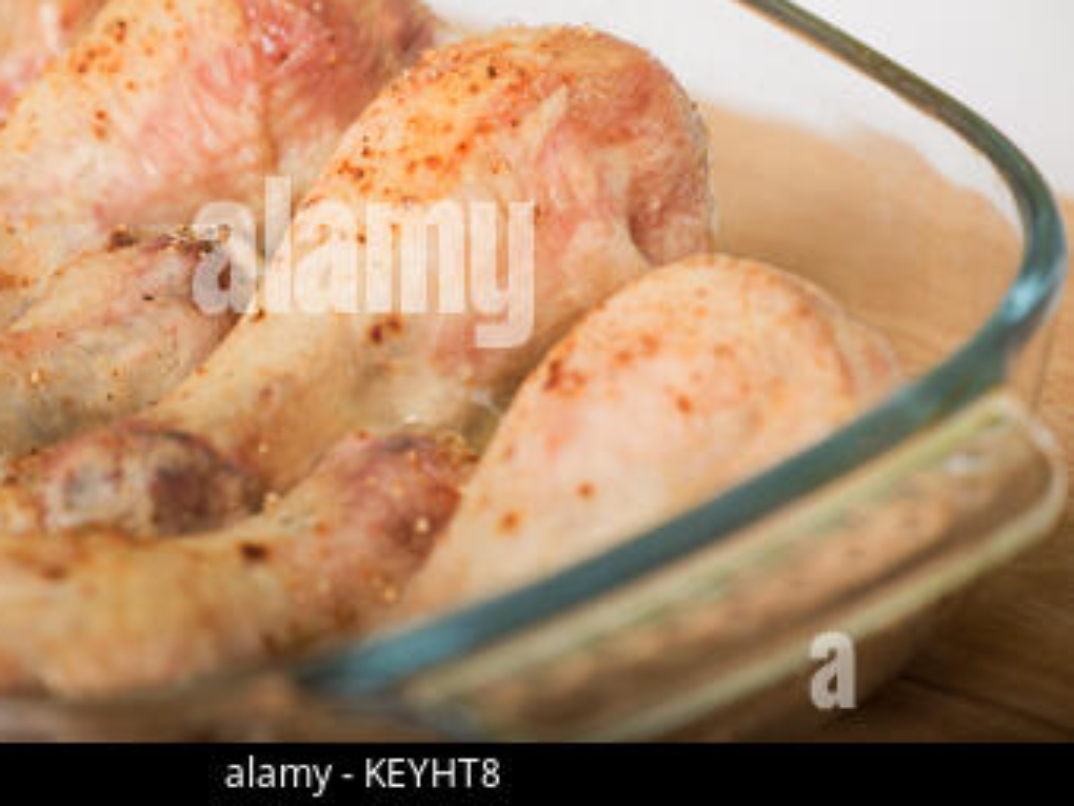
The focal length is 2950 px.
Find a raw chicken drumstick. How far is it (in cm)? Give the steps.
Location: (396, 358)
Endpoints: (23, 529), (668, 80)
Apparent size = sqrt((668 - 23)^2 + (529 - 80)^2) = 786 px
True size: about 12.0 cm
Depth = focal length * true size / apparent size = 2950 * 12.0 / 786 = 45.0 cm
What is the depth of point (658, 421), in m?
0.40
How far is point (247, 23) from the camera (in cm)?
50.3
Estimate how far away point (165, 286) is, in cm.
47.2
